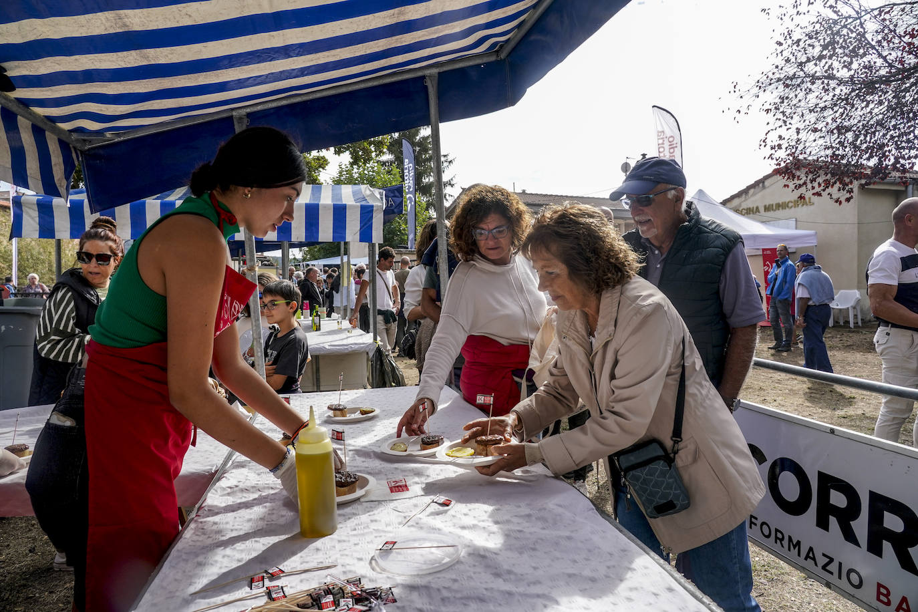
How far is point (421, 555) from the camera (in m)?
1.16
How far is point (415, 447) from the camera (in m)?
1.93
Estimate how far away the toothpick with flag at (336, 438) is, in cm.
202.3
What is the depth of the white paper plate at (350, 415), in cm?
243.9
